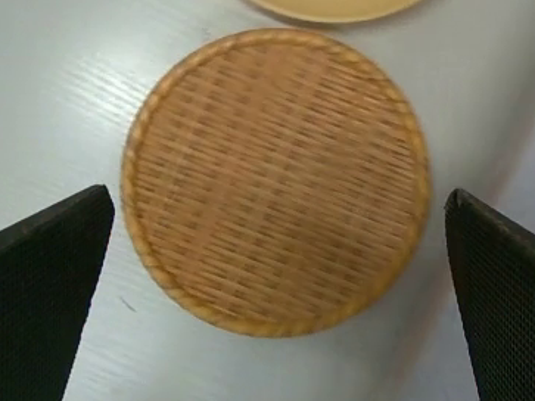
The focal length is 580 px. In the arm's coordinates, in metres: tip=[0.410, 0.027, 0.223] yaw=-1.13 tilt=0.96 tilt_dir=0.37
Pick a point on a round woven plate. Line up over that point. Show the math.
Round woven plate: pixel (276, 164)
Where the gripper would land: (254, 184)
Gap right in the picture: about 0.013 m
Gap up in the picture: about 0.011 m
Picture right, in the arm's axes = (cos(yaw), sin(yaw)) = (cos(-1.13), sin(-1.13)) = (0.427, -0.904)
Picture up, in the arm's axes = (-sin(yaw), cos(yaw)) = (0.904, 0.427)
Move = gap right * picture right + gap up * picture up = 0.013 * (0.427, -0.904) + 0.011 * (0.904, 0.427) = (0.015, -0.007) m
Target = tip + move = (0.410, 0.027) + (0.015, -0.007) = (0.425, 0.020) m
Distance to move = sqrt(0.015^2 + (-0.007)^2) = 0.017 m
Already lined up (within 0.02 m)? 0.017 < 0.02, so yes
